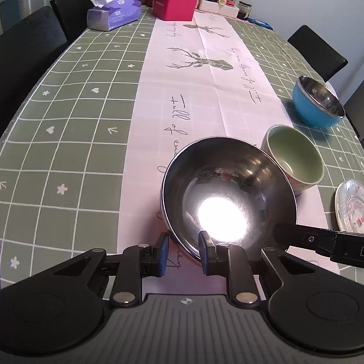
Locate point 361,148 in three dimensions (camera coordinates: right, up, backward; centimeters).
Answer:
(49.6, 9.6, -41.3)

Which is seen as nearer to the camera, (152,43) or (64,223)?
(64,223)

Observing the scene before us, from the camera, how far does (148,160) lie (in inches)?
10.45

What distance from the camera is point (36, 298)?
0.161 feet

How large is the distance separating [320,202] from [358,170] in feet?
0.682

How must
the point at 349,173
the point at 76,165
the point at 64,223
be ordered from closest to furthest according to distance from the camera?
the point at 64,223, the point at 76,165, the point at 349,173

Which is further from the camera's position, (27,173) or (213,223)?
(27,173)

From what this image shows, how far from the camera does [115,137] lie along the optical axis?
275 millimetres

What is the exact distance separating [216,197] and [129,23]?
0.647 metres

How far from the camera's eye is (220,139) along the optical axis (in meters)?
0.193

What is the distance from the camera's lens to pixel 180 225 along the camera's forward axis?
0.568 ft

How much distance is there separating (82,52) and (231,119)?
38.6 cm

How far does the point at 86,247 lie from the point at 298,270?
7.85 inches

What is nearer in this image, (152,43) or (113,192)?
(113,192)

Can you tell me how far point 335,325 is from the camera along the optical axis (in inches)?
1.40

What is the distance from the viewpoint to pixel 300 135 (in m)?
0.277

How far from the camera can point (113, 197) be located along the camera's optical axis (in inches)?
9.14

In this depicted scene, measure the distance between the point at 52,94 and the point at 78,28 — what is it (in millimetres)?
373

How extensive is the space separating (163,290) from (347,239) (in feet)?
0.563

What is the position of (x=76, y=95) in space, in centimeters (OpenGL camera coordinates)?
(-18.4, 15.0, -30.7)

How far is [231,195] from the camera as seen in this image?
202 mm

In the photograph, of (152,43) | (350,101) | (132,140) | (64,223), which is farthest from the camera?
(350,101)

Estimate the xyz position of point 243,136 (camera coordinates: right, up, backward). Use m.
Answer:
(0.098, 0.073, -0.320)
